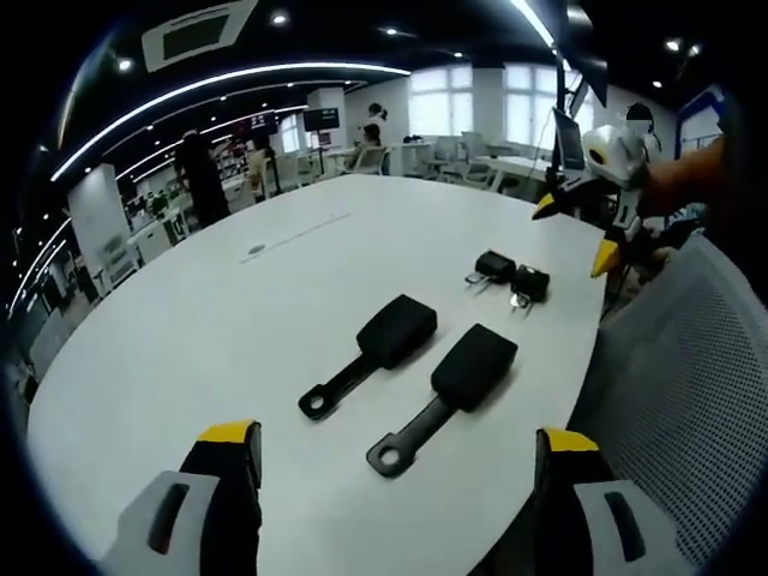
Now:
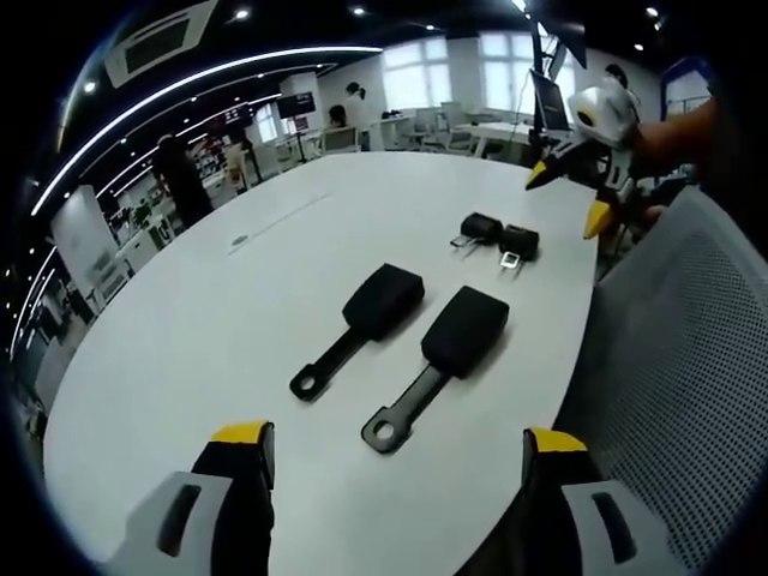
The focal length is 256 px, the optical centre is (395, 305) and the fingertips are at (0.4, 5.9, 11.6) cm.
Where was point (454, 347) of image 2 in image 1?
[462, 381]
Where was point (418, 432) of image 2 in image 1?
[421, 460]
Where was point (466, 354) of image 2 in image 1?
[473, 389]
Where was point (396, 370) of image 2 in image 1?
[404, 399]
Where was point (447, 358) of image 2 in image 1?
[454, 391]
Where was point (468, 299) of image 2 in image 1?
[479, 336]
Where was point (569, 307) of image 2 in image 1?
[574, 346]
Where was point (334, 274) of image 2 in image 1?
[349, 298]
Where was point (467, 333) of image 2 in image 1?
[476, 370]
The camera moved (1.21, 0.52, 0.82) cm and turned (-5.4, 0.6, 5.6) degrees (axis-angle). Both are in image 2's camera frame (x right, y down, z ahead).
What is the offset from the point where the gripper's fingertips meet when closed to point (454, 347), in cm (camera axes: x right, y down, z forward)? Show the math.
In image 1: (462, 381)
Lens distortion: too large to triangulate
Estimated depth ≈ 19.1 cm
Right of the camera = (x - centre x) · depth / focal length = (454 - 395) · 19.1 / 256 = 4.4 cm
Down from the camera = (y - centre y) · depth / focal length = (347 - 305) · 19.1 / 256 = 3.1 cm
Offset = (right, down, depth) - fingertips = (4.4, 3.1, 19.1) - (0.4, 5.9, 11.6) = (4.0, -2.8, 7.5) cm
Between the fingers? no
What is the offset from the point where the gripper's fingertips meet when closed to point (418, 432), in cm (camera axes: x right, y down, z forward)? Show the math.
In image 1: (421, 460)
Lens distortion: too large to triangulate
Estimated depth ≈ 17.4 cm
Right of the camera ≈ 1.7 cm
Down from the camera ≈ 9.4 cm
Offset = (right, down, depth) - fingertips = (1.7, 9.4, 17.4) - (0.4, 5.9, 11.6) = (1.3, 3.5, 5.8) cm
Between the fingers? no
